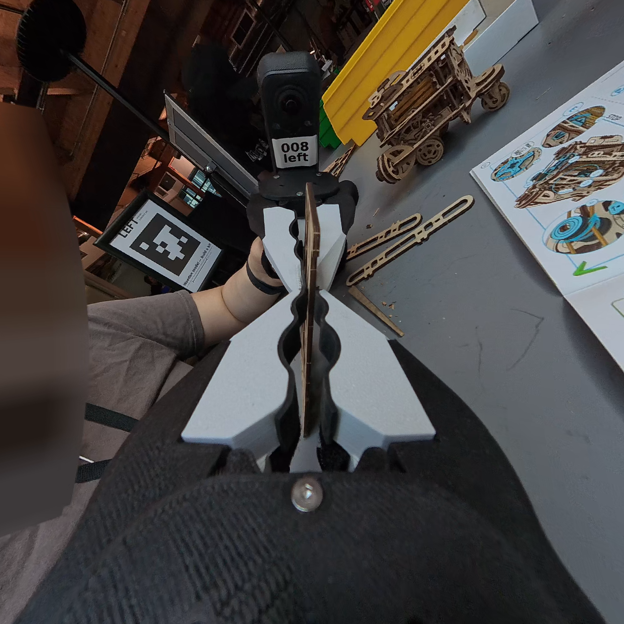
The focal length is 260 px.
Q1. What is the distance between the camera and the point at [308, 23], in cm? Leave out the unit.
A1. 429

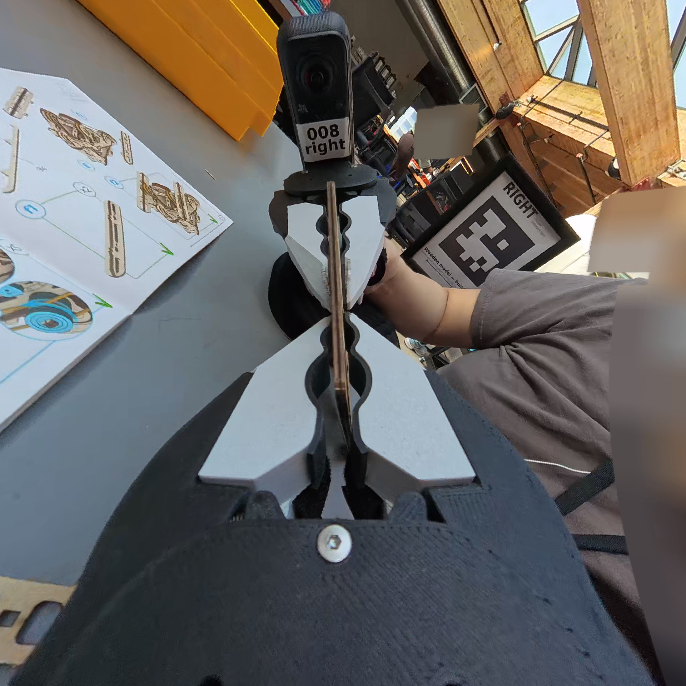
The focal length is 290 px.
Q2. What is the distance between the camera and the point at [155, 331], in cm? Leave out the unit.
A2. 16

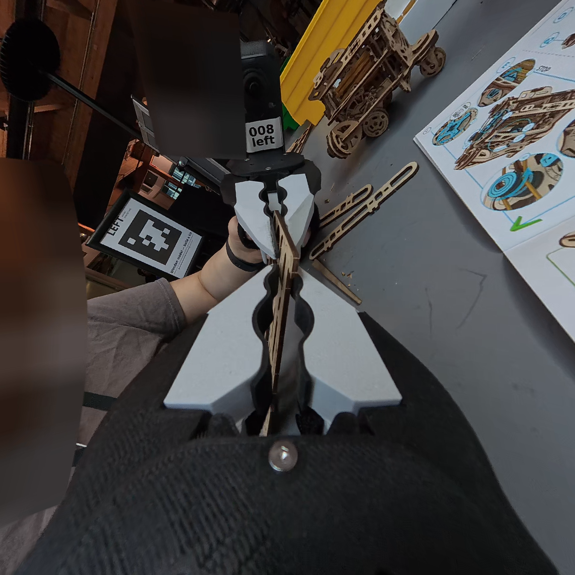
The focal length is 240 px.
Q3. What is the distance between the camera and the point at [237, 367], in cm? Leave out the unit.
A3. 7

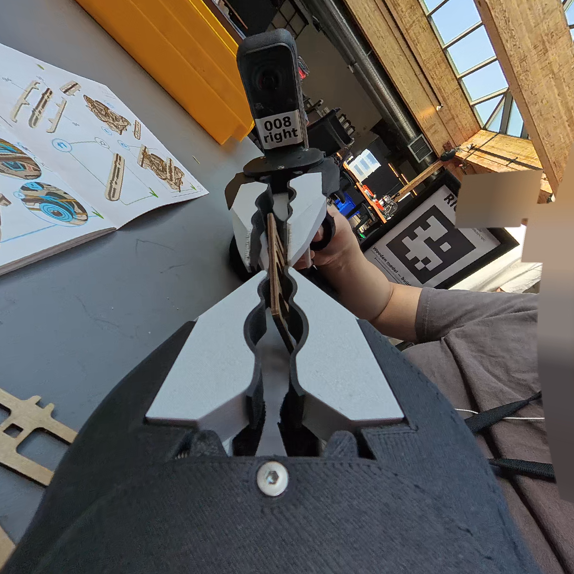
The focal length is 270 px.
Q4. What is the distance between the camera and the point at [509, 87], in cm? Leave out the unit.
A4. 343

